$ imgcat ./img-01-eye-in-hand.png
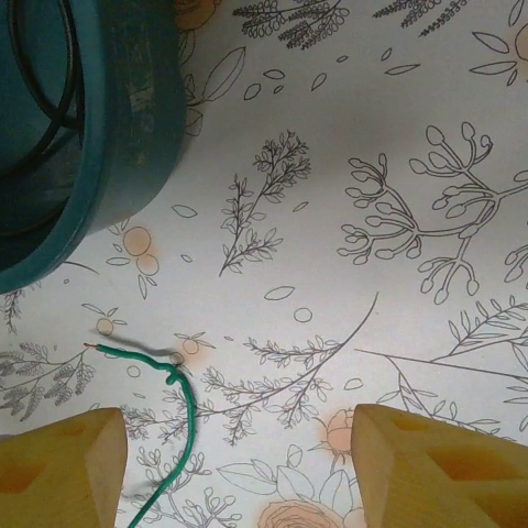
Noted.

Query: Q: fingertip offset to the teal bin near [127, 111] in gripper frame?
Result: 0.024 m left, 0.062 m up, 0.030 m forward
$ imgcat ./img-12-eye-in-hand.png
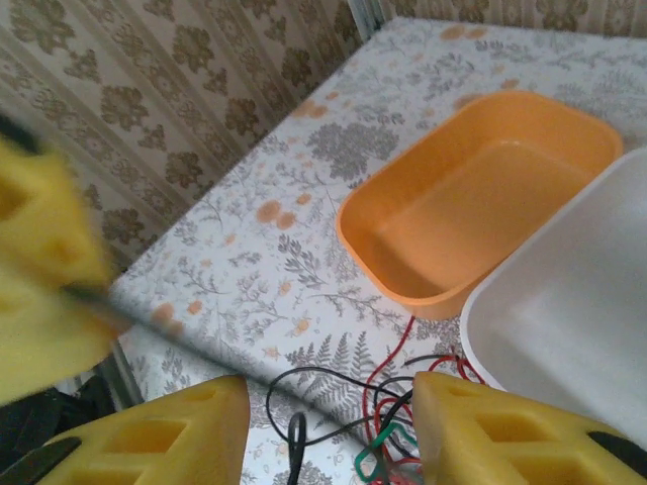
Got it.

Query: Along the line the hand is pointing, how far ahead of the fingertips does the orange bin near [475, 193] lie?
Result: 0.340 m
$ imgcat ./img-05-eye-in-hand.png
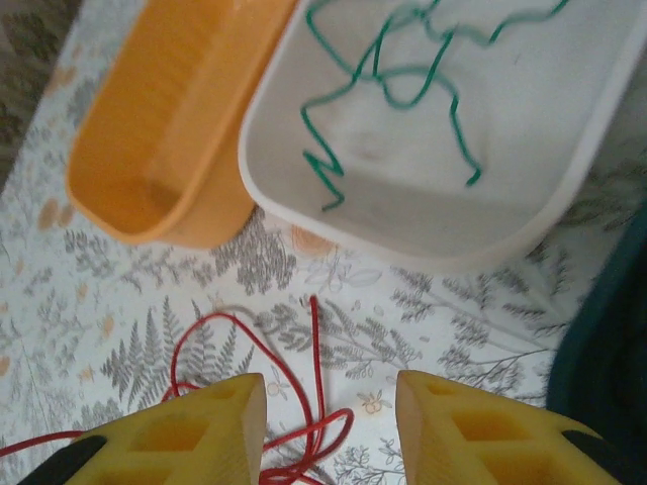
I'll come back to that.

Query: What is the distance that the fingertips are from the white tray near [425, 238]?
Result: 0.135 m
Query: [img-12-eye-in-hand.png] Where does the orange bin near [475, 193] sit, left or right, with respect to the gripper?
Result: right
